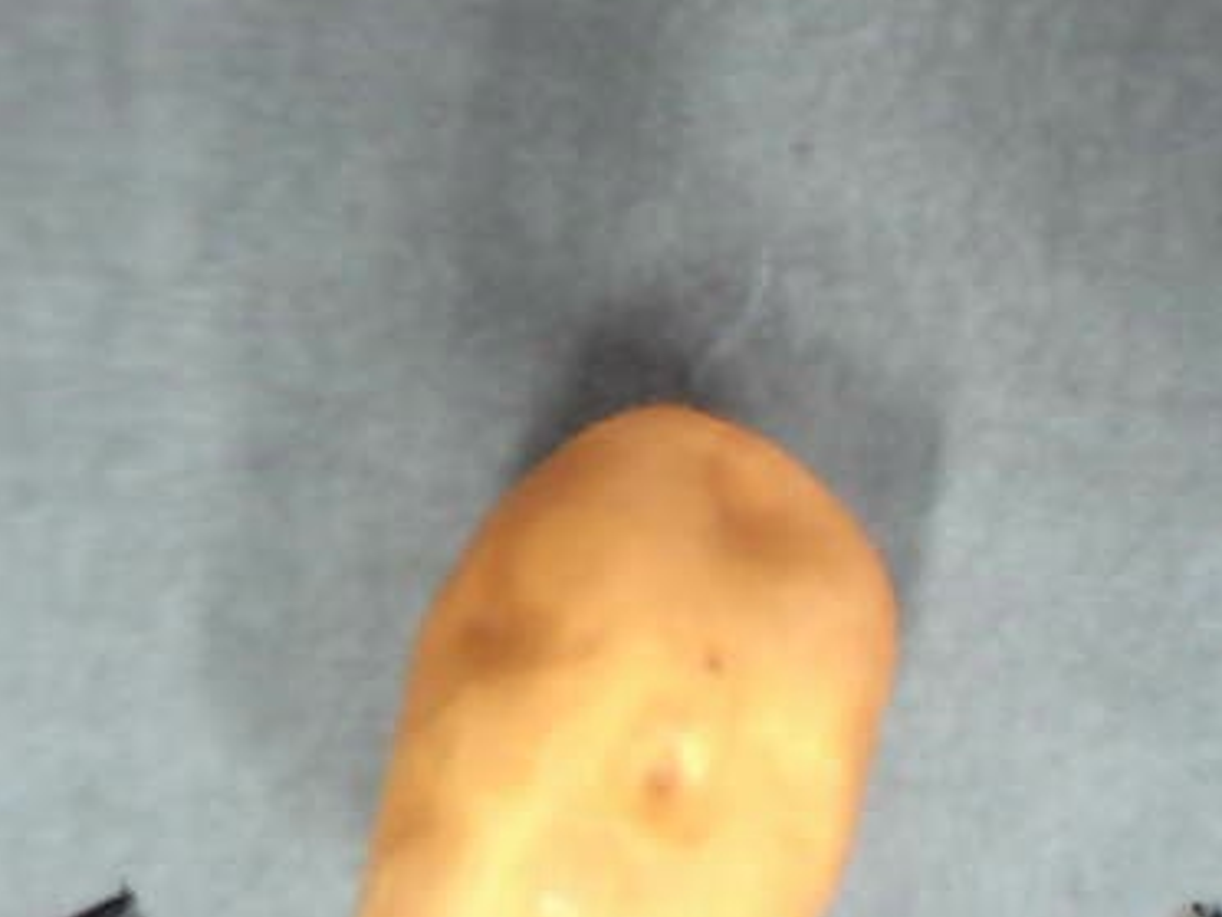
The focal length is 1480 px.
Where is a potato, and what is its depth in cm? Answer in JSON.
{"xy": [629, 751], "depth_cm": 17.7}
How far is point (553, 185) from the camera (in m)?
0.212
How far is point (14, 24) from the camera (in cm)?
20.4
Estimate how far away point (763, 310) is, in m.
0.217
